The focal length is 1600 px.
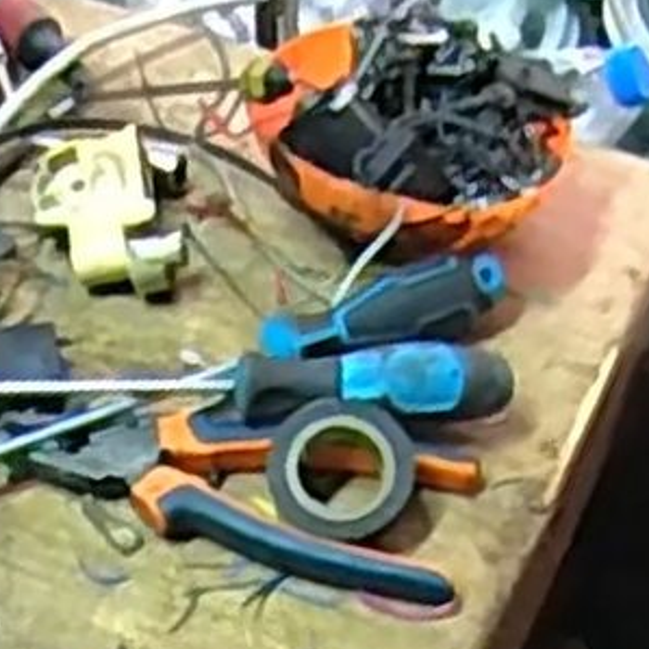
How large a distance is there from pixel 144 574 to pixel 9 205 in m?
0.228

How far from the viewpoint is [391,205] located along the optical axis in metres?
0.686

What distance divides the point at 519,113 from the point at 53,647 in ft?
1.028

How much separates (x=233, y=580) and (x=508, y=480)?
12.4 cm

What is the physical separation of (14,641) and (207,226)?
0.775 ft

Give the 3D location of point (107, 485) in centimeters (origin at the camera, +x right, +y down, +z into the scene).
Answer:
(-8.6, 6.4, 63.4)

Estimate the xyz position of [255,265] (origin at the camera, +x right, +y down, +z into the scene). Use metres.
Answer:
(-0.032, -0.026, 0.735)

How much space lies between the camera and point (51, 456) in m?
0.637

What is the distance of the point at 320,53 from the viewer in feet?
2.516

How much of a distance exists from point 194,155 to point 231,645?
0.268m

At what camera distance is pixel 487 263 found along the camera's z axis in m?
0.704

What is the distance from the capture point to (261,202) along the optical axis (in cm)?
76.3

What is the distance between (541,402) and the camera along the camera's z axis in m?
0.683

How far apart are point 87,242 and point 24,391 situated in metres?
0.092

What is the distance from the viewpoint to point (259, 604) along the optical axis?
60.9 cm

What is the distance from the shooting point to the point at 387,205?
0.686 m

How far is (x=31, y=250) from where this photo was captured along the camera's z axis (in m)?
0.734

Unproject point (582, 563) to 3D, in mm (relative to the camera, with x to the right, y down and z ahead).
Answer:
(150, 139, 919)
